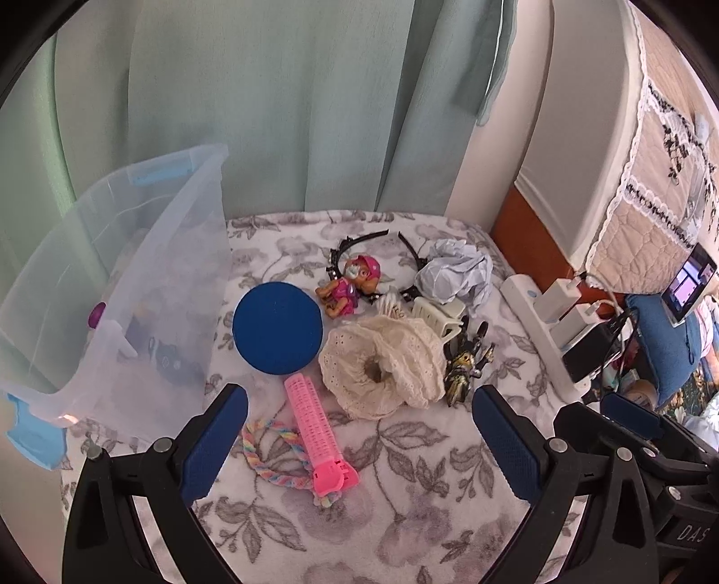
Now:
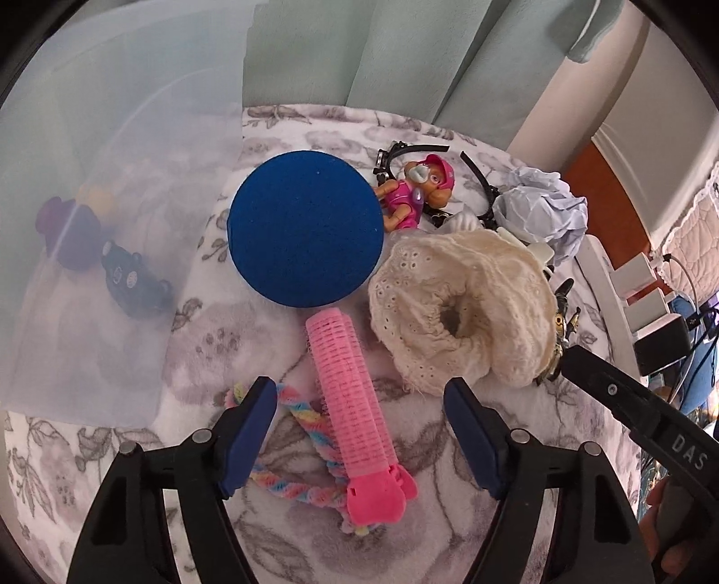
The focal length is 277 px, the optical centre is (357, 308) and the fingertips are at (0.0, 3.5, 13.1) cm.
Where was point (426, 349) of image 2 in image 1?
[358, 391]
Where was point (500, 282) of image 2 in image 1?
[385, 347]
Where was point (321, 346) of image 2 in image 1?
[292, 395]
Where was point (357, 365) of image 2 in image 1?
[313, 404]
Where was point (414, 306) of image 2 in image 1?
[346, 366]
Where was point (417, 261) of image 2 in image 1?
[343, 340]
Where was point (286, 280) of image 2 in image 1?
[270, 359]
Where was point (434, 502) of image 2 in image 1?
[377, 489]
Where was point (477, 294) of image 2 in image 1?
[380, 355]
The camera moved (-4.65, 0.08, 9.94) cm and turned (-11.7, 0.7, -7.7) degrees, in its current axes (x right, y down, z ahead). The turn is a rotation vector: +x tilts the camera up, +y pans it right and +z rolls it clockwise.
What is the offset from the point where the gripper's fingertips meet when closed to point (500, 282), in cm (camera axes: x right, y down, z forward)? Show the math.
In image 1: (385, 347)
Lens distortion: too large to triangulate
Depth ~ 11.1 cm
Right of the camera ~ 6.3 cm
Down from the camera ~ -1.2 cm
From the fingertips = (right, down, depth) - fingertips = (6.3, -1.2, 11.1) - (0.0, 3.5, 13.1) = (6.3, -4.7, -2.0) cm
Is that point where the fingertips would close? no
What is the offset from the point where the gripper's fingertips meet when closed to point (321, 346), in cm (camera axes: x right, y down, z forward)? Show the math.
In image 1: (292, 395)
Lens distortion: too large to triangulate
Depth ~ 13.3 cm
Right of the camera = (x - centre x) * depth / focal length = (321 - 357) * 13.3 / 277 = -1.7 cm
Down from the camera = (y - centre y) * depth / focal length = (346 - 308) * 13.3 / 277 = 1.8 cm
From the fingertips = (right, down, depth) - fingertips = (-1.7, 1.8, 13.3) - (0.0, 3.5, 13.1) = (-1.7, -1.7, 0.2) cm
Is that point where the fingertips would close? maybe
